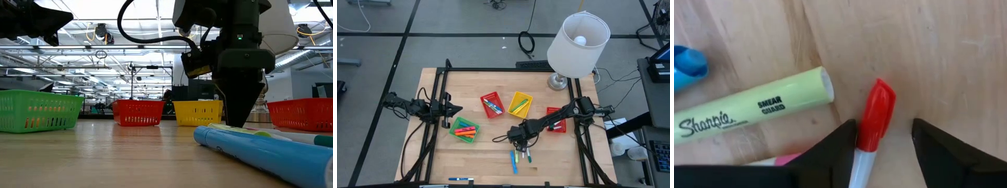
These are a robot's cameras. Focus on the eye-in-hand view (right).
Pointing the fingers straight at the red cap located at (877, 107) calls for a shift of 0.5cm left and 2.3cm up.
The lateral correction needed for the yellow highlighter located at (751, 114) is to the left.
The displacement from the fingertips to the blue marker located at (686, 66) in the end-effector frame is 7.9cm left, 4.0cm up and 2.3cm back.
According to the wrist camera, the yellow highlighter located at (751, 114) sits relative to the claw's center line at 2.1cm up.
